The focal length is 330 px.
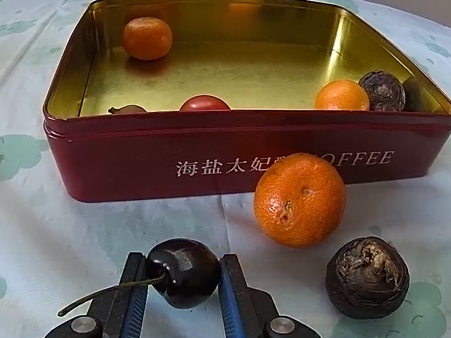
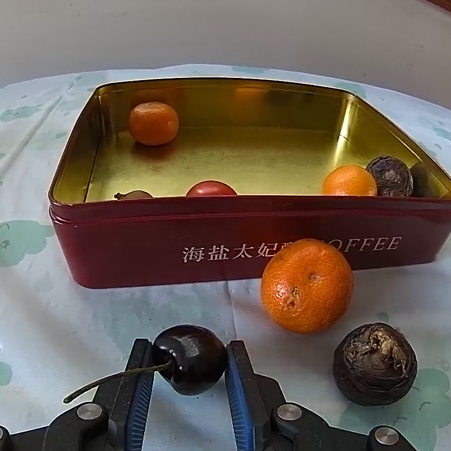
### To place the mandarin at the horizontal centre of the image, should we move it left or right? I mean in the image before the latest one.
left

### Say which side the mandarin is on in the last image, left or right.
right

